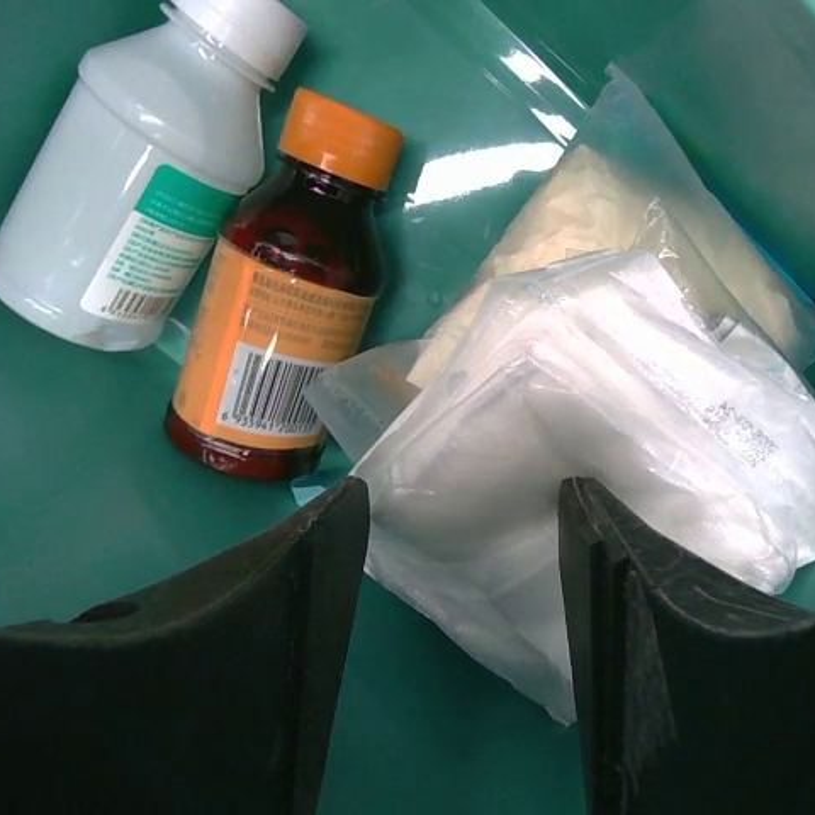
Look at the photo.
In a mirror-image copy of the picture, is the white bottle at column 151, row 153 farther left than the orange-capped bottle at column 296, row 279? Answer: no
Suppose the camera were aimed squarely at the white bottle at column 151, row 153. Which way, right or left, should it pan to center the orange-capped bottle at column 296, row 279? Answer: right
